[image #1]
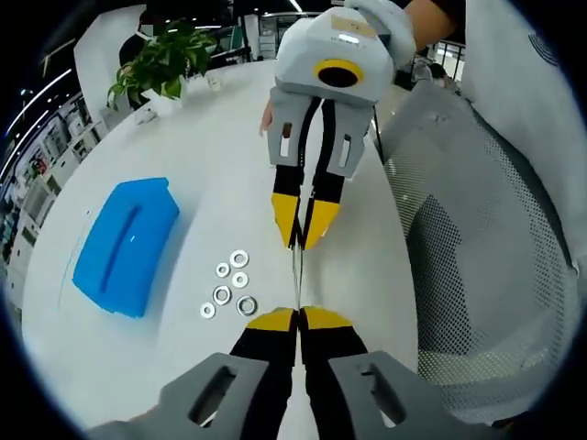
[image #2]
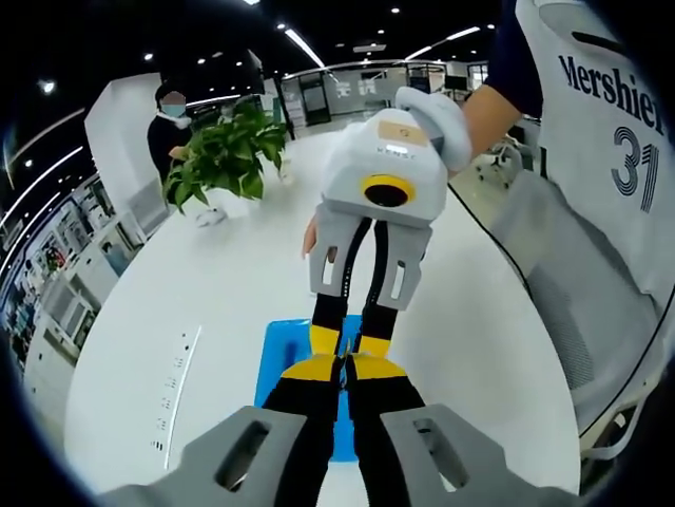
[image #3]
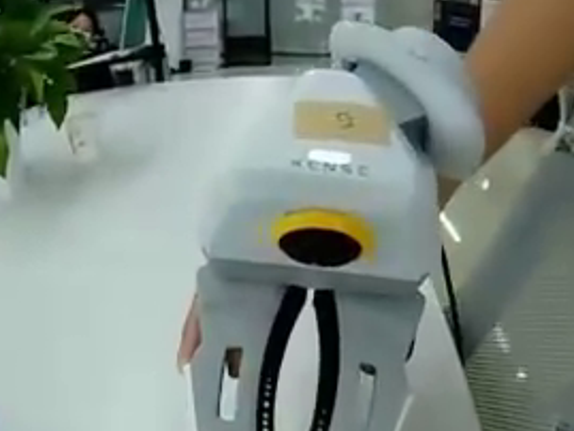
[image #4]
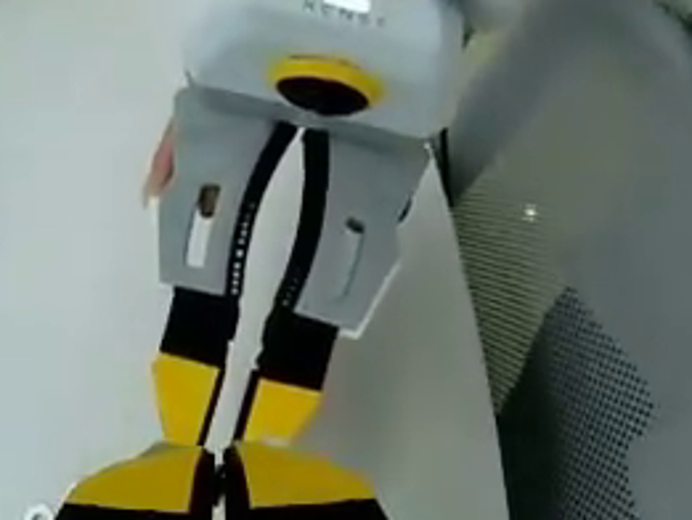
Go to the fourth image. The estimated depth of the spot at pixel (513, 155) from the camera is 0.34 m.
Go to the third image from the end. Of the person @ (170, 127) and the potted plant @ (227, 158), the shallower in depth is the potted plant.
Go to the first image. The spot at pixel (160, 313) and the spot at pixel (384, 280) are 0.24 m apart.
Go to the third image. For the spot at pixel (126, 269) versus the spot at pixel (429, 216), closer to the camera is the spot at pixel (429, 216).
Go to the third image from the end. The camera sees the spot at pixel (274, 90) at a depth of 1.36 m.
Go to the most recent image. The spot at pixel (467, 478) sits 0.23 m from the camera.
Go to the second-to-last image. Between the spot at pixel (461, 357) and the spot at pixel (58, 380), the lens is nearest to the spot at pixel (58, 380).
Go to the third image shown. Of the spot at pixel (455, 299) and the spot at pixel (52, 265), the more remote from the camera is the spot at pixel (52, 265).
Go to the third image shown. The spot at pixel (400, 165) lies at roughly 0.11 m from the camera.
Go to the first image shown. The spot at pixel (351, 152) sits 0.14 m from the camera.
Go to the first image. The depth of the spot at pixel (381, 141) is 0.31 m.
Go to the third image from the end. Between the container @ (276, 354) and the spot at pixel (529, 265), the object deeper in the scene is the spot at pixel (529, 265).
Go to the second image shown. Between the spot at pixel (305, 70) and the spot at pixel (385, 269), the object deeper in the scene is the spot at pixel (305, 70).
